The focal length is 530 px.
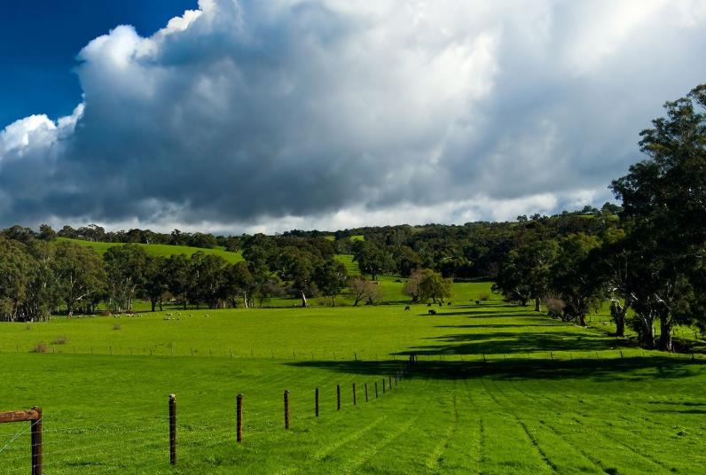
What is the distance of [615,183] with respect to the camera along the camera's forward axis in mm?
49562

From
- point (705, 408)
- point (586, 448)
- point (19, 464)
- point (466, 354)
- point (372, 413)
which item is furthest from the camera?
point (466, 354)

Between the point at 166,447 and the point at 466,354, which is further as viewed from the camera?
the point at 466,354

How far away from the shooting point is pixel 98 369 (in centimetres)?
4728

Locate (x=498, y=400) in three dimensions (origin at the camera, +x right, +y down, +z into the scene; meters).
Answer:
(9.03, 10.07, 32.97)

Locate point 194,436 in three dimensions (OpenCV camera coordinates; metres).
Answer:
(-5.33, 6.71, 17.95)

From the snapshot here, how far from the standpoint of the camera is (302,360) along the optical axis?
2286 inches

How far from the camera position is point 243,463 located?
487 inches

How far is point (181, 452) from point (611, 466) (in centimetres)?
1175

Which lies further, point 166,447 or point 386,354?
point 386,354

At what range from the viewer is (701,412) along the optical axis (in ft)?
89.8

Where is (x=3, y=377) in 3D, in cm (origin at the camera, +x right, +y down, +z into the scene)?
(-2689, 1083, 4106)

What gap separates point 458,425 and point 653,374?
30.3 metres

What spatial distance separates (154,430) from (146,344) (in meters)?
60.0

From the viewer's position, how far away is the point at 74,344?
2953 inches

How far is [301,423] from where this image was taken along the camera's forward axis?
19312 millimetres

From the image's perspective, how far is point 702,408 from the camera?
28.9 m

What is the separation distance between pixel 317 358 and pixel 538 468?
1878 inches

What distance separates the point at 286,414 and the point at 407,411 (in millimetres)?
10370

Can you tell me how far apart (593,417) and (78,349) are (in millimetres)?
63923

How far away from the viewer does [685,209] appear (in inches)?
1617

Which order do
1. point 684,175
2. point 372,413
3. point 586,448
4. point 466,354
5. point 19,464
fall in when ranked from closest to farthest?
1. point 19,464
2. point 586,448
3. point 372,413
4. point 684,175
5. point 466,354

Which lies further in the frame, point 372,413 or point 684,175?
point 684,175
